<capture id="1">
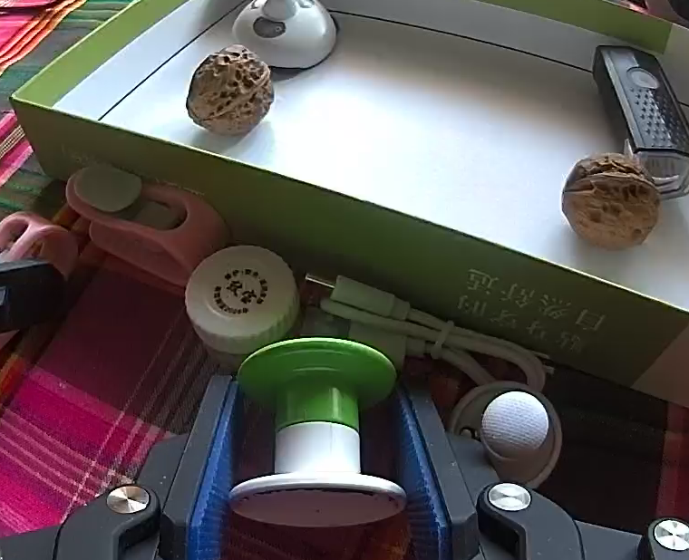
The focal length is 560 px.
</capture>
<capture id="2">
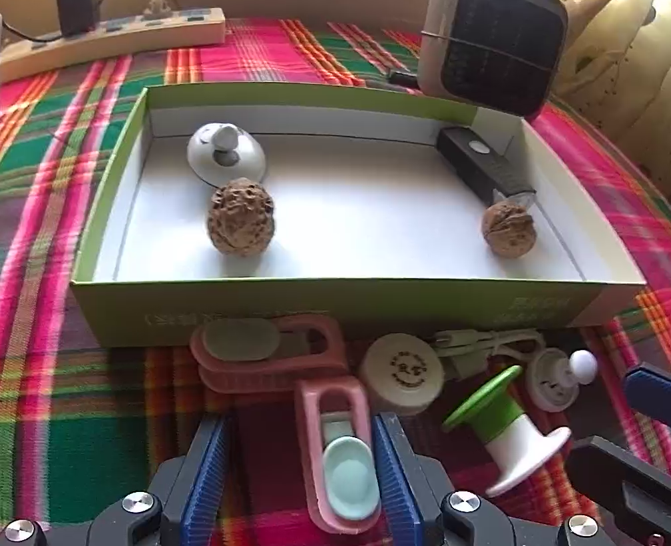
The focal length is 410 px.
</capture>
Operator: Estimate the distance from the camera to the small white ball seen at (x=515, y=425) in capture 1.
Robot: About 95 millimetres.
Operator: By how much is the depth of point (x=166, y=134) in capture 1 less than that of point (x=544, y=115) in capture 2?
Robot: 198 millimetres.
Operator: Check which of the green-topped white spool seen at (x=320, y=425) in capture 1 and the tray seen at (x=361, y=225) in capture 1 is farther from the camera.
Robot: The tray.
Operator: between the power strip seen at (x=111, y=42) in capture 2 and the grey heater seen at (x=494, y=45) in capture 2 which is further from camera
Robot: The power strip.
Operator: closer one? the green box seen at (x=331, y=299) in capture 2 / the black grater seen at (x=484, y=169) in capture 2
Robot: The green box.
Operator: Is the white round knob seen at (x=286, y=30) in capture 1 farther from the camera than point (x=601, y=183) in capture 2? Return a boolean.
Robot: False
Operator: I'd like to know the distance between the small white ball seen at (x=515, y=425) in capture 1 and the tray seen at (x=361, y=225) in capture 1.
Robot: About 55 millimetres.
